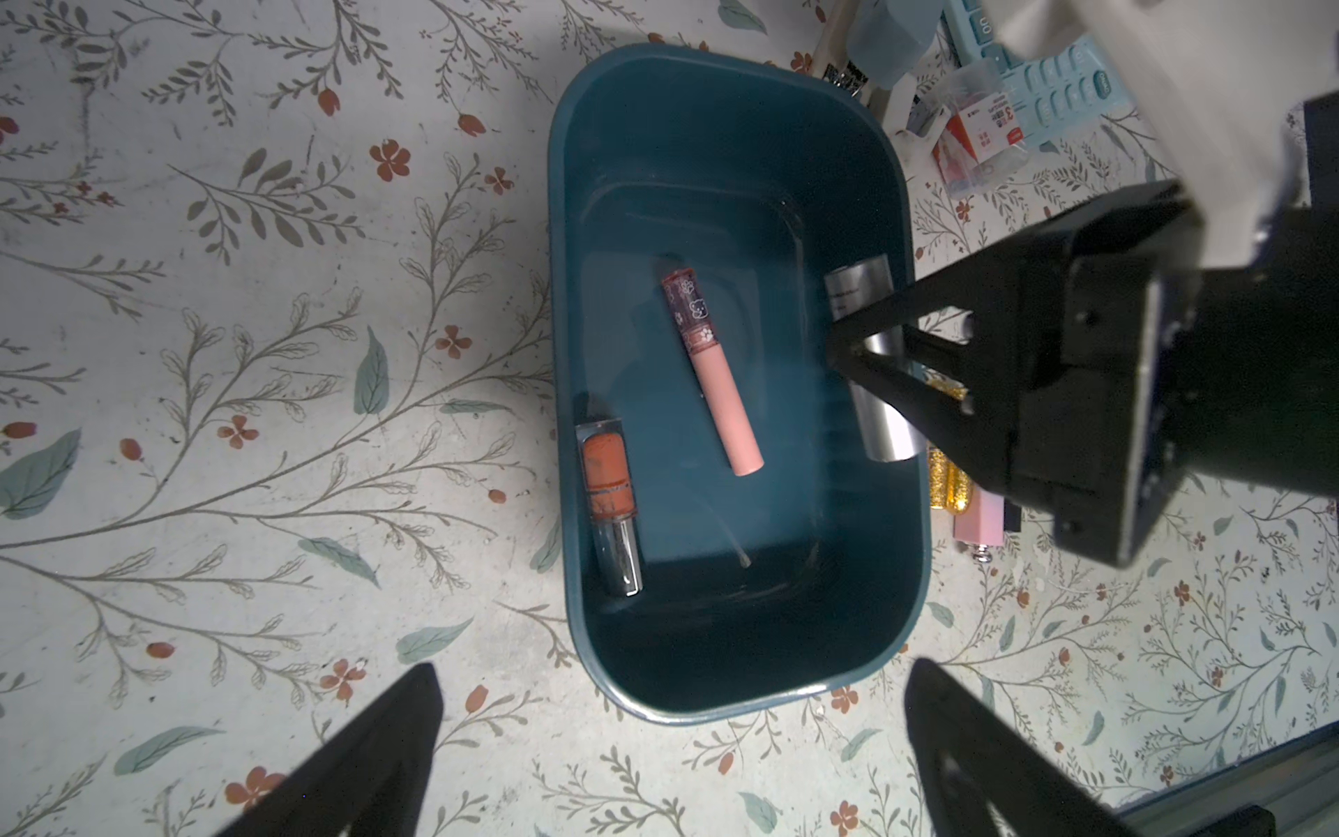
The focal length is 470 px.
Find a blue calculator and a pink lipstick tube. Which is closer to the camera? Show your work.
Blue calculator: pixel (1062, 91), depth ≈ 32.8 cm
Pink lipstick tube: pixel (685, 300), depth ≈ 23.2 cm
Comparison: 23.2 < 32.8
Closer to the camera: pink lipstick tube
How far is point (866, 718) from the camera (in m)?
0.277
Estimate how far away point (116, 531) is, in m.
0.174
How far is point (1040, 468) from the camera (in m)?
0.110
